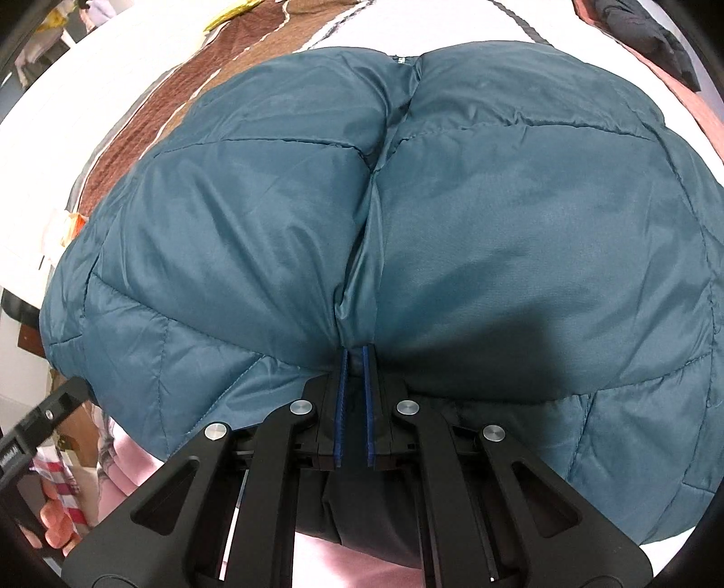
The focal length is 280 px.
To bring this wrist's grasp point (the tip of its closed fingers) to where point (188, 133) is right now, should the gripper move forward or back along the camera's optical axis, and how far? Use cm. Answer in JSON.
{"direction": "forward", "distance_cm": 2.7}

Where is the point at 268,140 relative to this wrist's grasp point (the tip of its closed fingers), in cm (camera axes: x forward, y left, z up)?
(0.8, 5.4, 12.2)

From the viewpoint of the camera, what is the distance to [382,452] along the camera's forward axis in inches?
2.52

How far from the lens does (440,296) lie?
106 mm

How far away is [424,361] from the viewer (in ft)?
0.356

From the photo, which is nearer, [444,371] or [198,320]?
[444,371]

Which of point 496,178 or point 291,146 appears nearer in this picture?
point 496,178

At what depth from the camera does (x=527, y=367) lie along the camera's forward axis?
0.300 feet

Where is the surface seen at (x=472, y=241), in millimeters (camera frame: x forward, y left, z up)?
(102, -45, 19)

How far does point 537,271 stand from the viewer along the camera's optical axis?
0.090m

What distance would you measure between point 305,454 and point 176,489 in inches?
1.48

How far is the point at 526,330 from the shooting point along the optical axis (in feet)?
0.299

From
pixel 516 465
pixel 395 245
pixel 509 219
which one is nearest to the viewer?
pixel 516 465

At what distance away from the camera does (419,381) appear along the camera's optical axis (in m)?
0.110

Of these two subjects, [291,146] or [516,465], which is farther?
[291,146]

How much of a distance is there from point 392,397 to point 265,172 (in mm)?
122

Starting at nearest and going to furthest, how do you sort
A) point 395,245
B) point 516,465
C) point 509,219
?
point 516,465
point 509,219
point 395,245

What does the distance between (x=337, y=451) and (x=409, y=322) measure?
6.1cm

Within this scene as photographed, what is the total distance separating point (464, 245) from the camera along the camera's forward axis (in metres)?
0.104

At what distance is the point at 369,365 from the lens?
0.332 feet

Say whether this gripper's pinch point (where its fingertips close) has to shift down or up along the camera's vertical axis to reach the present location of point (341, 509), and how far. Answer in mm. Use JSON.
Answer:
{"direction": "down", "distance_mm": 56}

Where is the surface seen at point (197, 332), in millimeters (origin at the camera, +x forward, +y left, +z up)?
(131, 89, -24)

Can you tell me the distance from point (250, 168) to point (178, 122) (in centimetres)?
47.7

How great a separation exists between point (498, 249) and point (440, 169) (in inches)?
1.91

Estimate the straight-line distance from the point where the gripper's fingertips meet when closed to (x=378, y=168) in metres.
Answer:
0.101

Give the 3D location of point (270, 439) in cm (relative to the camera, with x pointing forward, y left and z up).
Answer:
(6.2, 2.4, -4.0)
